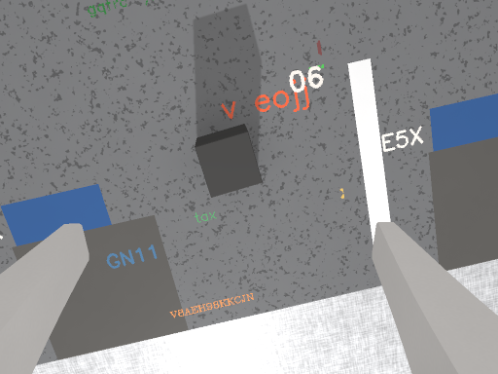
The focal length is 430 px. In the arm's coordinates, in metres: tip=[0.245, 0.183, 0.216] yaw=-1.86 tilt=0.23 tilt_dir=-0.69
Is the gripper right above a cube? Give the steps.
Cube: pixel (228, 161)
Going straight down, the gripper lands at: (221, 140)
Offset right in the picture ~ 0.005 m
Offset up in the picture ~ -0.015 m
Picture right, in the arm's axes = (cos(yaw), sin(yaw)) = (cos(-1.86), sin(-1.86)) = (-0.285, -0.958)
Picture up, in the arm's axes = (-sin(yaw), cos(yaw)) = (0.958, -0.285)
Move = offset right * picture right + offset up * picture up = 0.005 * (-0.285, -0.958) + (-0.015) * (0.958, -0.285) = (-0.016, -0.001) m
New position = tip + move = (0.245, 0.183) + (-0.016, -0.001) = (0.229, 0.182) m
Length of the move = sqrt((-0.016)**2 + (-0.001)**2) = 0.016 m
Lined up (within 0.02 m)? 0.016 < 0.02, so yes
